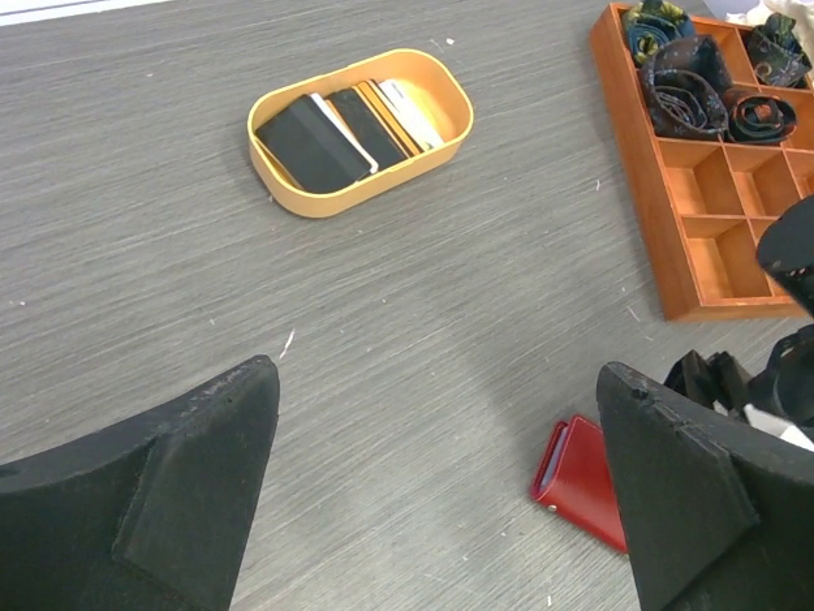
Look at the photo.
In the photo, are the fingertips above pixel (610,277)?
no
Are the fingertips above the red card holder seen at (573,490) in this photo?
yes
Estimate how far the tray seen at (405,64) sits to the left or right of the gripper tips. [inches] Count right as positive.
-1.3
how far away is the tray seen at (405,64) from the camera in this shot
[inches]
19.9
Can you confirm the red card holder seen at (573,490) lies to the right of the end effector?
yes
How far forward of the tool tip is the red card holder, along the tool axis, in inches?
3.2
